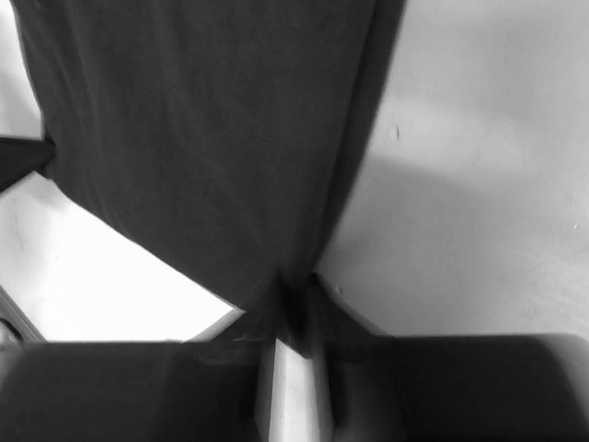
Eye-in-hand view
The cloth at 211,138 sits 16.0 cm from the camera.
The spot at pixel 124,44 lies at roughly 18.2 cm from the camera.
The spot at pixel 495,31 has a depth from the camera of 9.6 cm.
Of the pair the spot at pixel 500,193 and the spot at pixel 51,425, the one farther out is the spot at pixel 500,193.
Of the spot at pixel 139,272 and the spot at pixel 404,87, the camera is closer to the spot at pixel 404,87.
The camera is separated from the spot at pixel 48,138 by 26.9 cm.
